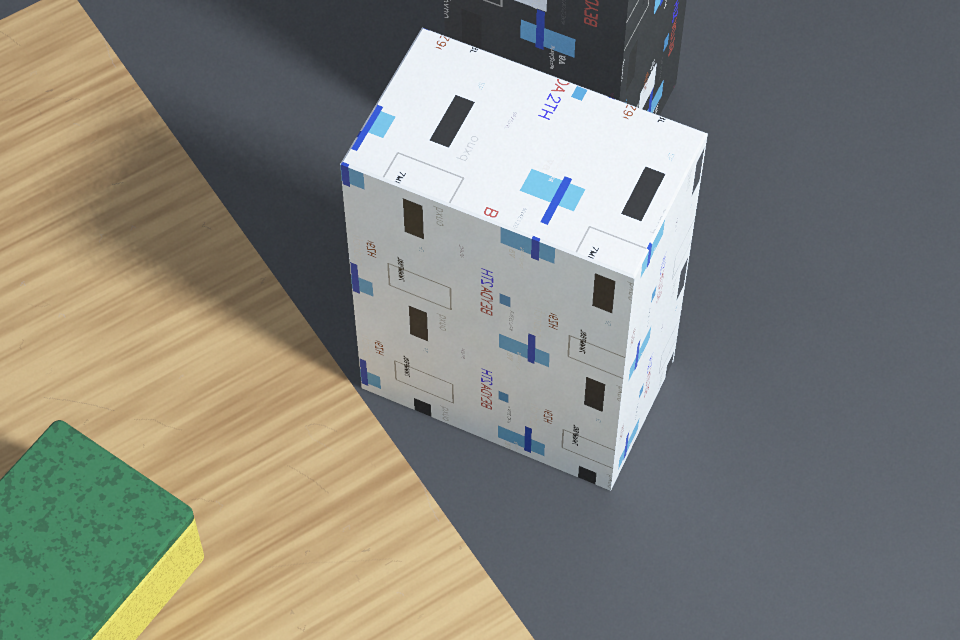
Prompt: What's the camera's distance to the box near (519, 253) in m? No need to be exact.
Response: ~0.71 m

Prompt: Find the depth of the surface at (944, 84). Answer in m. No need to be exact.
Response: ~0.92 m

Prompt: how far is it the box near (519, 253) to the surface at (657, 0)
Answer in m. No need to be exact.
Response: ~0.15 m

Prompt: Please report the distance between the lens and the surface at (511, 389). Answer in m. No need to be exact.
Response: ~0.79 m

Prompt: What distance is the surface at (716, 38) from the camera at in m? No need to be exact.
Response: ~0.93 m

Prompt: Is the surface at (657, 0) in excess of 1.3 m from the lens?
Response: no

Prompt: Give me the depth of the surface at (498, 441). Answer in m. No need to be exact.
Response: ~0.83 m

